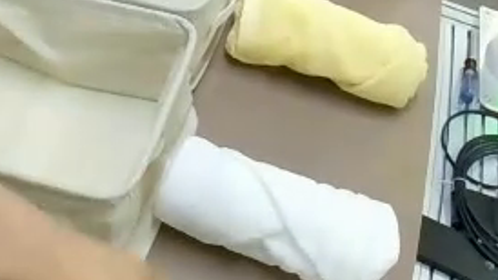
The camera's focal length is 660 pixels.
- How long is the white roll seen at <328, 235> please (inches)? Tell me briefly.
- That's around 8.8 inches.
- Planning a pinch grasp: is the white roll seen at <328, 235> narrower than the 4.4 inches finger gap? True or false?
- True
- What depth would a depth sensor at the camera report for the white roll seen at <328, 235> (inches)? Tell me briefly.
- Its depth is about 22.4 inches.
